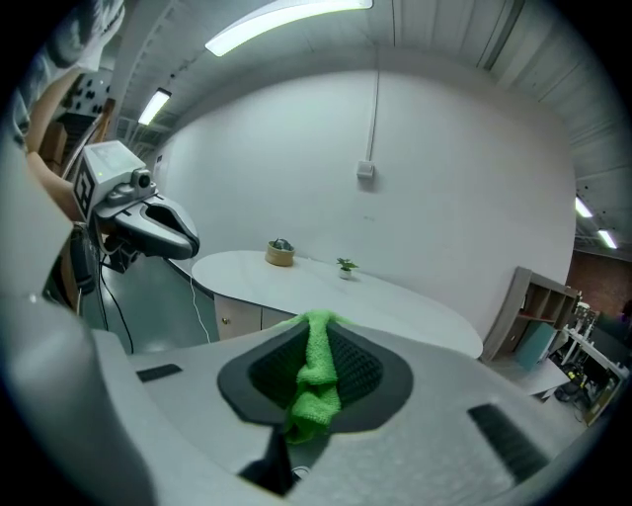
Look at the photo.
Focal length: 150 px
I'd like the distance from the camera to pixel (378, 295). Its depth is about 57.9 centimeters.
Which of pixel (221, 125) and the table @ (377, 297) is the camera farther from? Pixel (221, 125), it's more distant.
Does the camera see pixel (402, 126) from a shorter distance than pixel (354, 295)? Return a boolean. False
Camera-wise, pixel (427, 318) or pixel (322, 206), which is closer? The closer one is pixel (427, 318).
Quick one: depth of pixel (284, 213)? The camera is 98.7 centimeters from pixel (284, 213).
